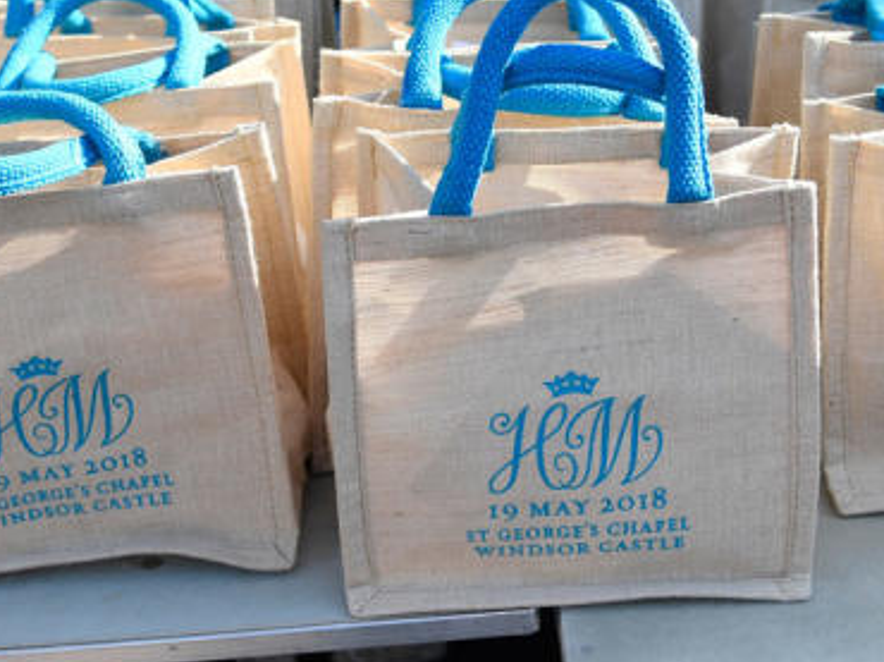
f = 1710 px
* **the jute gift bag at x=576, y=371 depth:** 873 millimeters
